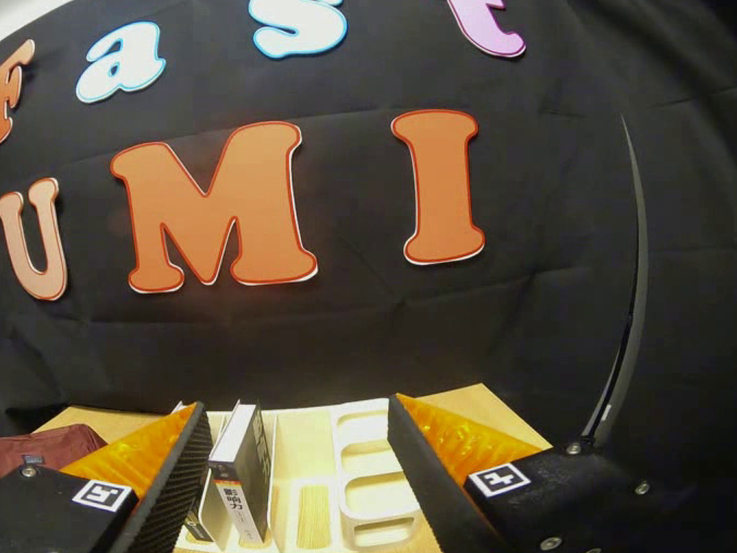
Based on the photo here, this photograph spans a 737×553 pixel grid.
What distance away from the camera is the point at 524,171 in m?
0.628

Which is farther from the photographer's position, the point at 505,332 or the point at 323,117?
the point at 505,332

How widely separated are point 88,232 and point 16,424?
0.688 m

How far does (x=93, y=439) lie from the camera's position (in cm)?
41.2

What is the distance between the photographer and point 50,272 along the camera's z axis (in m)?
0.513

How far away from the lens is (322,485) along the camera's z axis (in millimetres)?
488

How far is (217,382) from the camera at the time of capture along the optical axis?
2.157 feet

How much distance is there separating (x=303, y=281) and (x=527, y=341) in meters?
0.547

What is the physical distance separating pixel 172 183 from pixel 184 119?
5.29 inches

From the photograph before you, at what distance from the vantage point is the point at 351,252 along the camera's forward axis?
60.9 cm

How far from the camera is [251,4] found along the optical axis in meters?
0.445

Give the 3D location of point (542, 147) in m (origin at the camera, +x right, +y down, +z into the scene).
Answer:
(0.381, -0.283, 0.622)

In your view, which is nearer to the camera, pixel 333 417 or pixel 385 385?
pixel 333 417

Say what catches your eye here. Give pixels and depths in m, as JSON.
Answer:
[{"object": "schoolbag", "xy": [40, 452], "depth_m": 0.334}, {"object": "bookshelf", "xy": [367, 493], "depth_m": 0.350}]

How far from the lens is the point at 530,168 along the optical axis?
629mm

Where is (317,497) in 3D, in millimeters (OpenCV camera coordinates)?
(-52, 408, 460)

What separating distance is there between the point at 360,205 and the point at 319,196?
71mm

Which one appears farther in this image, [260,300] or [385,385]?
[385,385]
